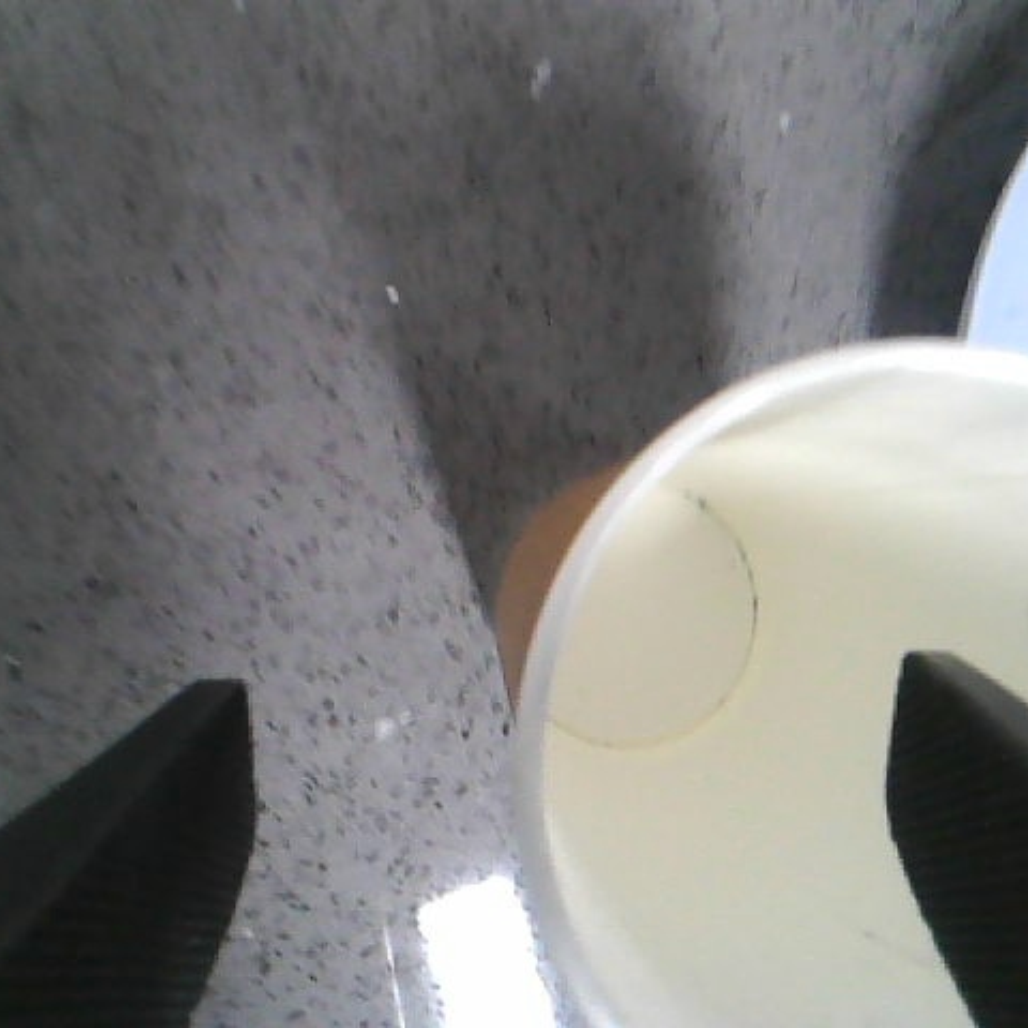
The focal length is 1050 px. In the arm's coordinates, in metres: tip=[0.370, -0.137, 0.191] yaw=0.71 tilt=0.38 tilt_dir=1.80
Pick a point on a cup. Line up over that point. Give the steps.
Cup: pixel (932, 555)
Where the gripper would land: (455, 581)
Gap right in the picture ~ 0.064 m
Gap up in the picture ~ 0.016 m
Picture right, in the arm's axes = (cos(yaw), sin(yaw)) = (cos(0.71), sin(0.71)) = (0.758, 0.652)
Picture up, in the arm's axes = (-sin(yaw), cos(yaw)) = (-0.652, 0.758)
Move = gap right * picture right + gap up * picture up = 0.064 * (0.758, 0.652) + 0.016 * (-0.652, 0.758) = (0.038, 0.054) m
Target = tip + move = (0.370, -0.137) + (0.038, 0.054) = (0.408, -0.083) m
Distance to move = sqrt(0.038**2 + 0.054**2) = 0.066 m
Lined up to begin with (within 0.02 m)? 0.066 >= 0.02, so no
